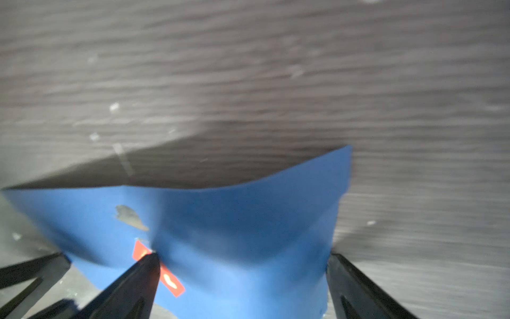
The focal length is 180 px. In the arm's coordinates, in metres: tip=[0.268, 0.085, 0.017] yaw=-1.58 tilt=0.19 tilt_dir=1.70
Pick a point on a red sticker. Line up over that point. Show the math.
Red sticker: pixel (169, 279)
Where the gripper would land: (251, 249)
Gap right in the image ≈ -0.052 m
Gap up in the image ≈ -0.029 m
Image right, in the arm's axes = (cos(yaw), sin(yaw)) = (cos(-1.58), sin(-1.58)) = (-0.009, -1.000)
Image up, in the arm's axes = (-sin(yaw), cos(yaw)) = (1.000, -0.009)
Move = gap right × image right + gap up × image up = -0.052 × (-0.009, -1.000) + (-0.029) × (1.000, -0.009) = (-0.029, 0.052) m
New position = tip + move = (0.268, 0.085) + (-0.029, 0.052) = (0.239, 0.137) m
Length of the move = √((-0.029)² + 0.052²) = 0.060 m
Lined up to begin with (within 0.02 m)? 0.060 ≥ 0.02, so no
